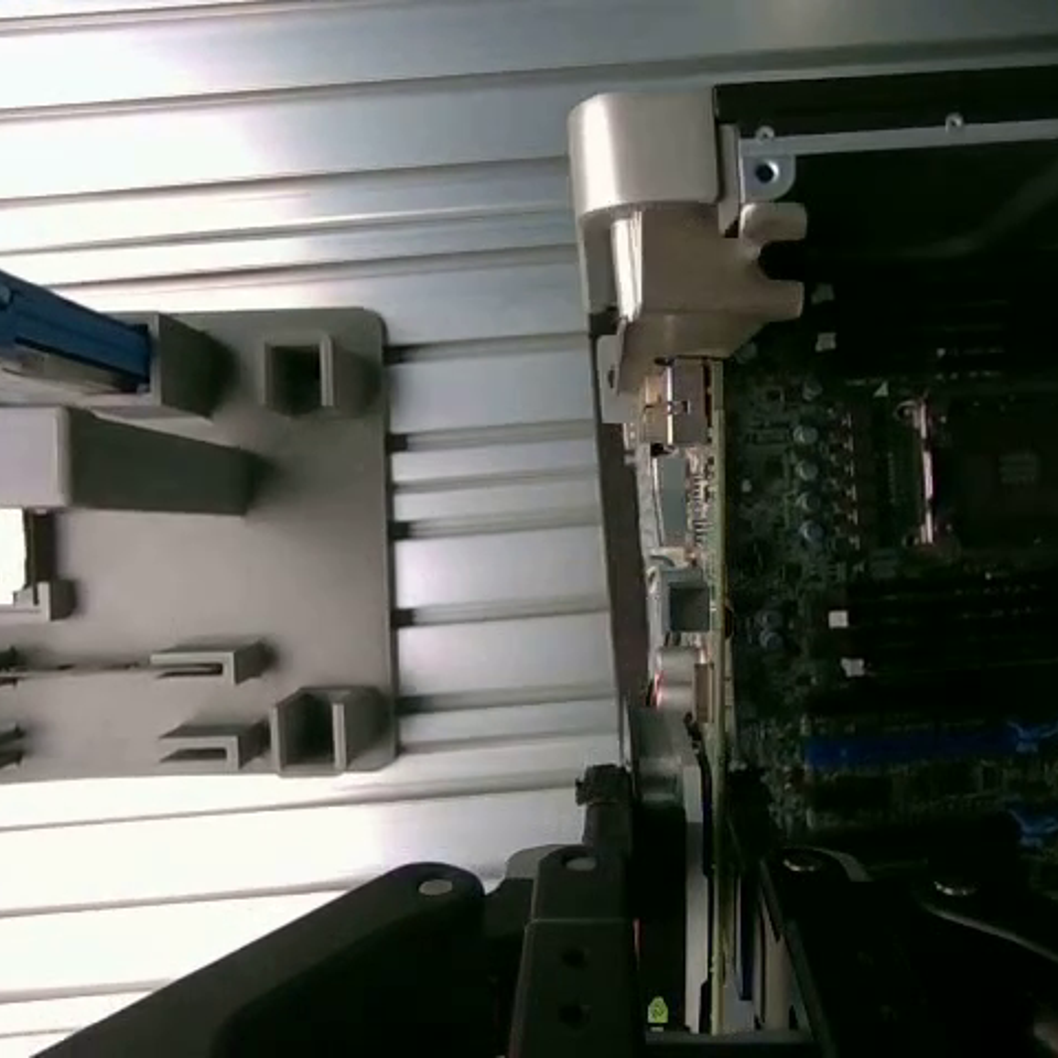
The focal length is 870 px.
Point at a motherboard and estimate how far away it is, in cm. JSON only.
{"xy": [1028, 516], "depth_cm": 37.5}
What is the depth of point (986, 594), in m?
0.375
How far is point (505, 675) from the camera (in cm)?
39.4
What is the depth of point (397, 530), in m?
0.393
